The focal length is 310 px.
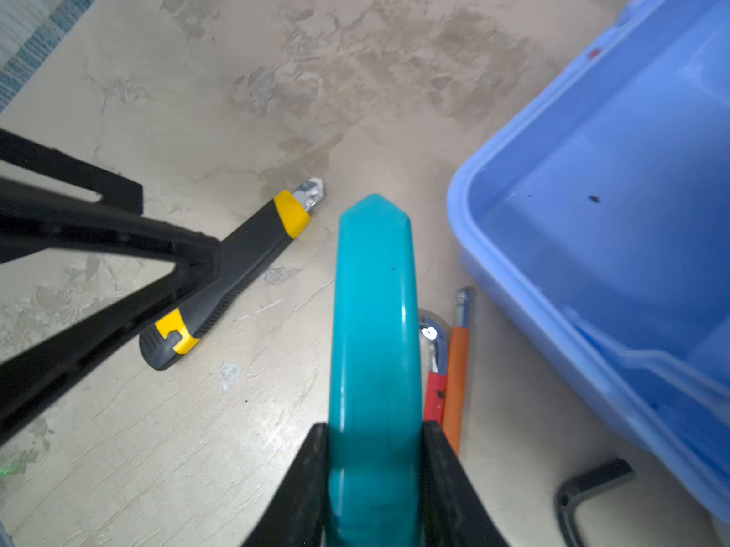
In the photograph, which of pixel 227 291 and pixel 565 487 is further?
pixel 227 291

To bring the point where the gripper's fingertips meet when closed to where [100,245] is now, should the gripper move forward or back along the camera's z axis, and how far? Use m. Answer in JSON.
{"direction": "back", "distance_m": 0.017}

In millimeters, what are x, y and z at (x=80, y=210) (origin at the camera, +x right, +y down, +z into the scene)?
(-65, -14, 72)

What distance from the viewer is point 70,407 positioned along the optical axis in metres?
0.233

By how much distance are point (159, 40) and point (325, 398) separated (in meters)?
0.348

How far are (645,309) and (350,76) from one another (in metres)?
0.248

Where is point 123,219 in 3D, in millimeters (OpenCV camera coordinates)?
(-62, -13, 81)

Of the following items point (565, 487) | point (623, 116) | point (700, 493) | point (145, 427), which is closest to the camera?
point (700, 493)

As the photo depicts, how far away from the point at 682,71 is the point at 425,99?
160 mm

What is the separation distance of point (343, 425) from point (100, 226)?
0.253 ft

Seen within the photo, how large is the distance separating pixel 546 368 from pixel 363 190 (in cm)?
15.6

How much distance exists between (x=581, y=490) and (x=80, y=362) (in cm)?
21.2

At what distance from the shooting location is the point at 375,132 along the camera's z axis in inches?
9.00

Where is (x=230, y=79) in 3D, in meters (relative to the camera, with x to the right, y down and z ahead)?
(-0.117, -0.159, 0.270)

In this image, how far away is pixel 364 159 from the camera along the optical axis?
0.226m

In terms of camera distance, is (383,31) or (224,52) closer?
(383,31)

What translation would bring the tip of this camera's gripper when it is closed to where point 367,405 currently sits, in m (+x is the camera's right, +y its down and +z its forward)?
(-0.001, -0.015, -0.009)

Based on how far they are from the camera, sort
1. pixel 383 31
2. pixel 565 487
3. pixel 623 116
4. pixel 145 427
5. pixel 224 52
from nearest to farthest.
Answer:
pixel 565 487, pixel 623 116, pixel 145 427, pixel 383 31, pixel 224 52

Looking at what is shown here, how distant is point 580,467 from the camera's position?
0.160m

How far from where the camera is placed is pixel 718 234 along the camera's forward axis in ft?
0.546

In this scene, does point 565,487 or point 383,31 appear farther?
point 383,31

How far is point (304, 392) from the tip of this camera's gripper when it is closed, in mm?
114

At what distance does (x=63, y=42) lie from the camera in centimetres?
33.0

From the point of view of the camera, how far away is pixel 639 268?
17.1 cm

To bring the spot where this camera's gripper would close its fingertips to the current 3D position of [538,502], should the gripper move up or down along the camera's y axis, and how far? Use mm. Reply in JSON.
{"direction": "down", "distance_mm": 64}

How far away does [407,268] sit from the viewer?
0.310 ft

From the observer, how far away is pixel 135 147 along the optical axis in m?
0.276
